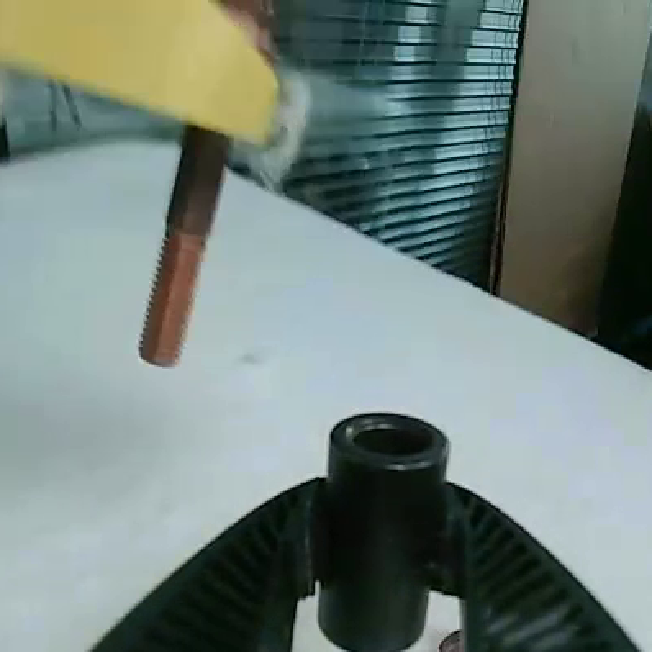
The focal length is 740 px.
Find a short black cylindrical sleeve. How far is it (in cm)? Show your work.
Pixel: (385, 559)
Endpoints: (327, 530), (442, 541)
Size in pixels = √((442 − 327)² + (541 − 530)²) = 116 px
Real size ≈ 2.0 cm
Depth = focal length × real size / size in pixels = 740 × 2.0 / 116 = 12.8 cm
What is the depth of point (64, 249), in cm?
49.2
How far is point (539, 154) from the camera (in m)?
1.078
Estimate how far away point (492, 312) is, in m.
0.514
